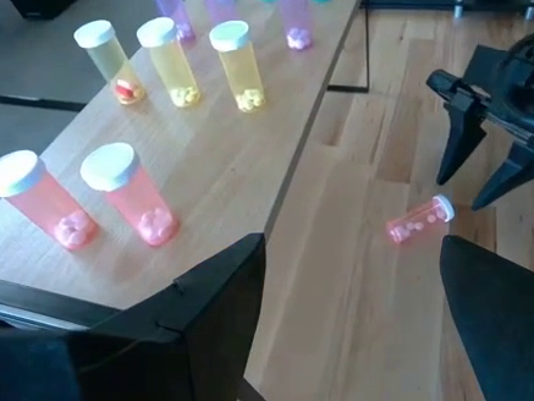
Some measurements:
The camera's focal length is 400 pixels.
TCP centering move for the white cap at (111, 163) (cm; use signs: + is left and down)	11, 0
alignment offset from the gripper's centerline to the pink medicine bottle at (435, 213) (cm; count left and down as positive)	-10, 11
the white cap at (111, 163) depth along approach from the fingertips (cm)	9
